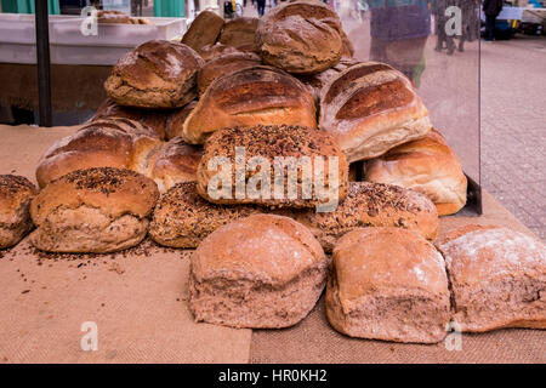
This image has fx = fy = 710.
Determine the length of the crusty bread loaf at 266,167. Give it in m. Format: JSON Answer: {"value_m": 0.210}
